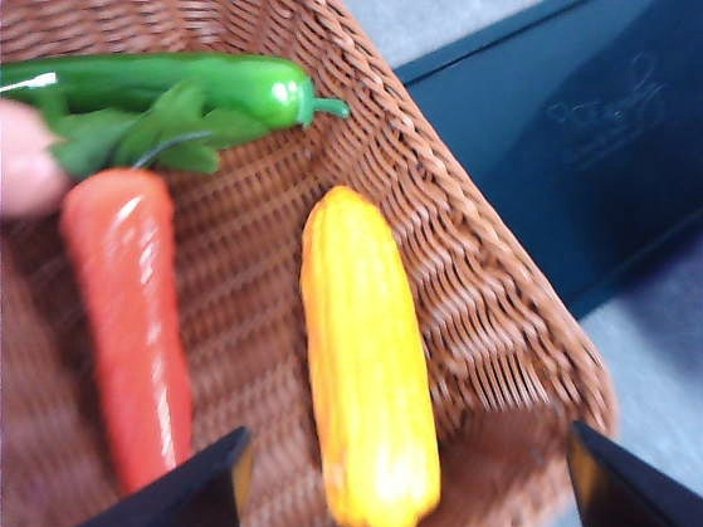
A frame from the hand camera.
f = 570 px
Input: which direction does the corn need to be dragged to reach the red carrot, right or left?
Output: left
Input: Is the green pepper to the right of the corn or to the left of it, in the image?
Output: left
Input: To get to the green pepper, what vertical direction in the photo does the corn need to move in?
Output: up
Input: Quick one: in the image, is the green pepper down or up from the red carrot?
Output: up
